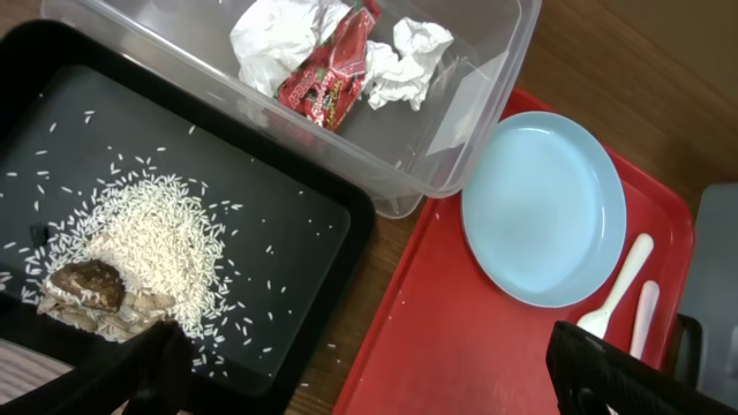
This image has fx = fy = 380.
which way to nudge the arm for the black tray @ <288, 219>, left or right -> Left.
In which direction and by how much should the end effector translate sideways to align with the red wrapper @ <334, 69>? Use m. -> 0.028 m left.
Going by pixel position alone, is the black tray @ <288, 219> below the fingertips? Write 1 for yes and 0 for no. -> 0.
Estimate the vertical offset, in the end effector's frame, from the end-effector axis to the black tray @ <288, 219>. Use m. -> 0.070 m down.
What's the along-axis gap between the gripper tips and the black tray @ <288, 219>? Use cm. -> ~19.8 cm.
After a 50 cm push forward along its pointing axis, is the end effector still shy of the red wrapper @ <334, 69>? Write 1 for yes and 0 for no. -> 0
